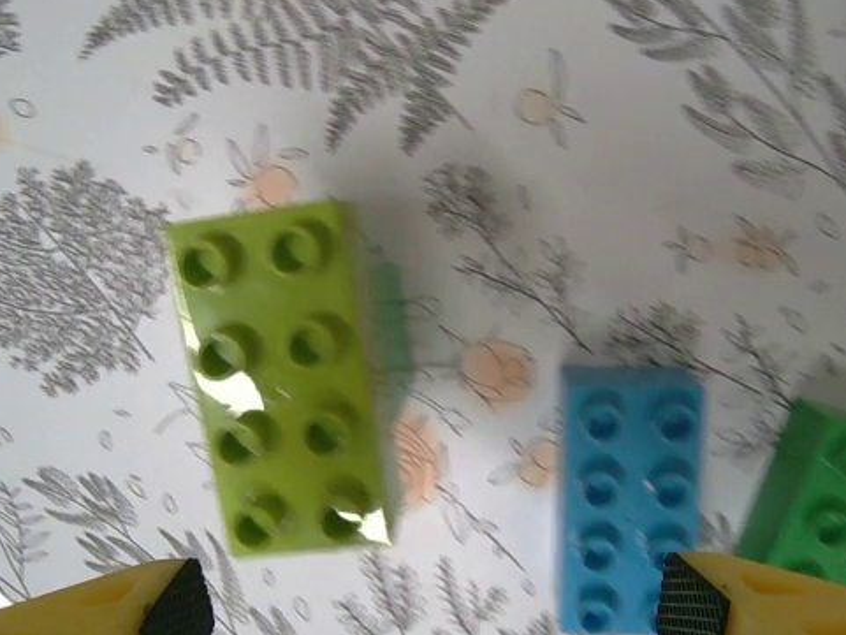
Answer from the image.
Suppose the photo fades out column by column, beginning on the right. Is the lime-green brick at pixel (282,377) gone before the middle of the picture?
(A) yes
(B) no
(B) no
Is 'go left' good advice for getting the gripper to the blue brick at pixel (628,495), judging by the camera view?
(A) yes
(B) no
(B) no
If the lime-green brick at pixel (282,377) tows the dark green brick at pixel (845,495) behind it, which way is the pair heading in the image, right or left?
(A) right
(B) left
(B) left
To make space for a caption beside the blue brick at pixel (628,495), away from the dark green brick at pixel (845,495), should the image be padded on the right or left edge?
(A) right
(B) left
(B) left
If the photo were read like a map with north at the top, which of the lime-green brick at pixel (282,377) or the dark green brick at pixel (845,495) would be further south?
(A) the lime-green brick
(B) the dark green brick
(B) the dark green brick
